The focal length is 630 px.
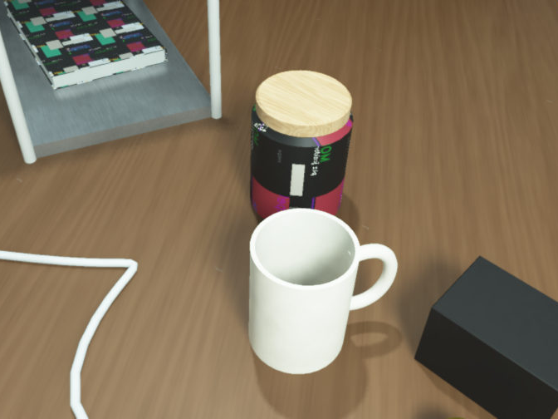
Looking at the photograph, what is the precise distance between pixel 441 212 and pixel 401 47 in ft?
0.996

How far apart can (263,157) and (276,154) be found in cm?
1.6

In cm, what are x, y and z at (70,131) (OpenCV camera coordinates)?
(-20.4, -7.6, 62.6)

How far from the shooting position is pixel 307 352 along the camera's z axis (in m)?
0.440

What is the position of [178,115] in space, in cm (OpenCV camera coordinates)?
(-10.4, -9.7, 65.9)

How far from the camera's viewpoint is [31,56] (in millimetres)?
721

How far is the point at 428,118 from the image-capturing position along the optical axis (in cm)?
69.6

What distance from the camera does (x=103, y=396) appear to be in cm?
43.8

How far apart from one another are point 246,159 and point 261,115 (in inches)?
5.24

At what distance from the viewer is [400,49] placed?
804 mm

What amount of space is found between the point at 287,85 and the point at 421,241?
0.181 m

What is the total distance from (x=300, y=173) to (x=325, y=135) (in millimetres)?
38

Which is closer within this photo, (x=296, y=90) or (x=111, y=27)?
(x=296, y=90)

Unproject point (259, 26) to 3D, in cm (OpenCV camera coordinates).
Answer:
(-2.5, -24.0, 83.0)

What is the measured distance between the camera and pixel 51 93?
672 millimetres

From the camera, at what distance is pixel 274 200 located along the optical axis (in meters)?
0.539

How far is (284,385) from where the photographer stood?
0.450 metres

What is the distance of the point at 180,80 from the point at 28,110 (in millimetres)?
160

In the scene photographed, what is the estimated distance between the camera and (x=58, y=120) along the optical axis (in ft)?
2.093
